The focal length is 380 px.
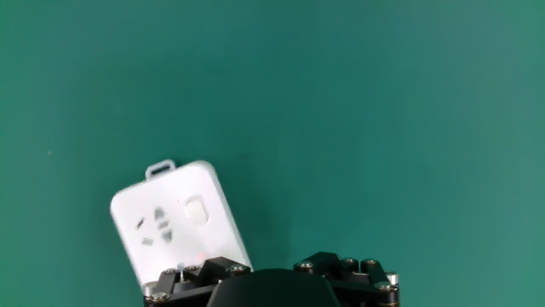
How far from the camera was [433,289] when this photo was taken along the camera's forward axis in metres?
0.31

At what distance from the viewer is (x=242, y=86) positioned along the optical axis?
11.55 inches

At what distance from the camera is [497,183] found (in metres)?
0.30

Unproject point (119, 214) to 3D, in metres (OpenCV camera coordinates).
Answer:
(-0.108, 0.038, 0.268)

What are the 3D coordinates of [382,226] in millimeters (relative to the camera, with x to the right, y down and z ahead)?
(84, 53, 303)

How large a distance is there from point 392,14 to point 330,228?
6.69 inches

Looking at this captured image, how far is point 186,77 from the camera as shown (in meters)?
0.29

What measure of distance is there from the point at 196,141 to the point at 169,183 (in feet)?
0.14

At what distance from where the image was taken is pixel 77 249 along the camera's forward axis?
0.30 meters

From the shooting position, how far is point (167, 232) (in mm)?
270

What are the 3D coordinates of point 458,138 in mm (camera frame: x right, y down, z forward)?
(142, -16, 301)

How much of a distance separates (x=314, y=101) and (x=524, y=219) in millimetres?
192

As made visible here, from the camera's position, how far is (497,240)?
12.06 inches

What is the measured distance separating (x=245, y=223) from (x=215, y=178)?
0.04m

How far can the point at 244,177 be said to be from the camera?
297 mm

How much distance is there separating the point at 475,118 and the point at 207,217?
0.22m

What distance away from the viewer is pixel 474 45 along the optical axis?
297mm

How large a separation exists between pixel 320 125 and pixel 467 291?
0.18 m
